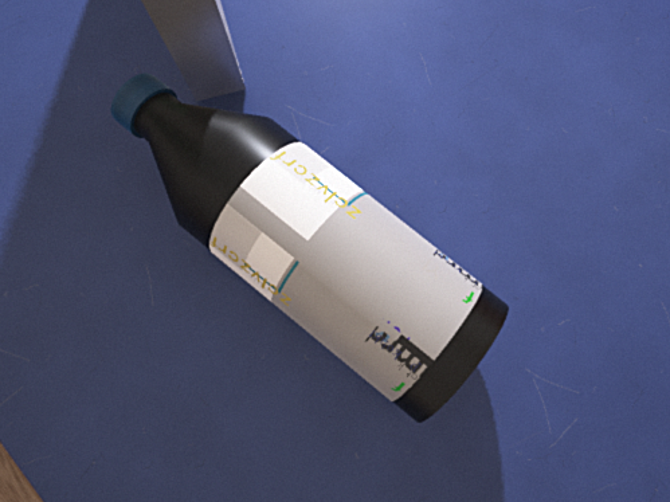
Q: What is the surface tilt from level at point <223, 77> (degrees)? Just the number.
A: 90
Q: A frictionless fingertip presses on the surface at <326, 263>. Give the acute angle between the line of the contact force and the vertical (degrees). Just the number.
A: 14
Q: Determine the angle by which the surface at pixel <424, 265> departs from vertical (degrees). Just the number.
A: 57
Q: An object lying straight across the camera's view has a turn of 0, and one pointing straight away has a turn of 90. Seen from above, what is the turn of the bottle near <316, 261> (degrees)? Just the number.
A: 40
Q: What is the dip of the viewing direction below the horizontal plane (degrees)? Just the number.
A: 78
